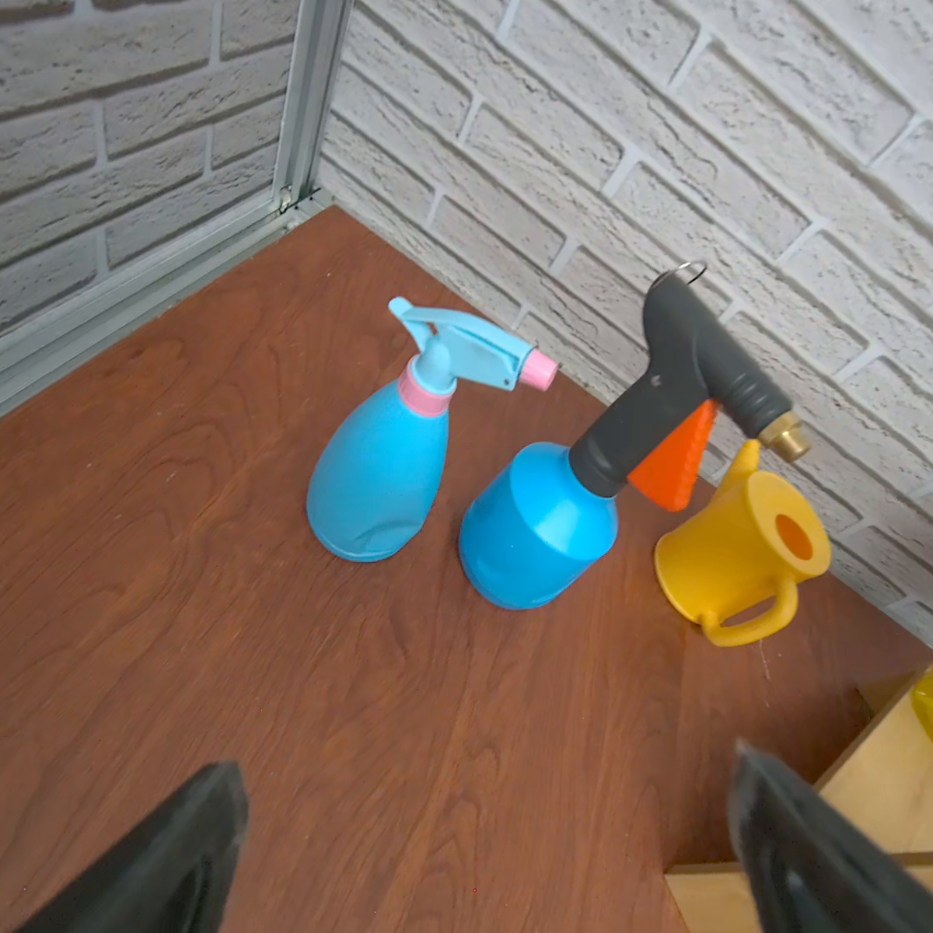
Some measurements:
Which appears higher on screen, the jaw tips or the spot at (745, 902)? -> The jaw tips are higher in the image.
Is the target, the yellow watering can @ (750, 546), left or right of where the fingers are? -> right
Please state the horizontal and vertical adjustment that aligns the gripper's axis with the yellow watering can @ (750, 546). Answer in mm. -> The alignment correction needed for the yellow watering can @ (750, 546) in the gripper's own frame is 215 mm right and 154 mm down.
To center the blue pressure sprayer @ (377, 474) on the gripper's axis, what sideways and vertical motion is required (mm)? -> The gripper should go 69 mm left and 51 mm down.
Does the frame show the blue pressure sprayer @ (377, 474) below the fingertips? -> No.
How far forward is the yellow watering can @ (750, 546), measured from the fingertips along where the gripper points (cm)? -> Around 30.3 cm to go.
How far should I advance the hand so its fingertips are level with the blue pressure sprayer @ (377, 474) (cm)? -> 22.0 cm forward.
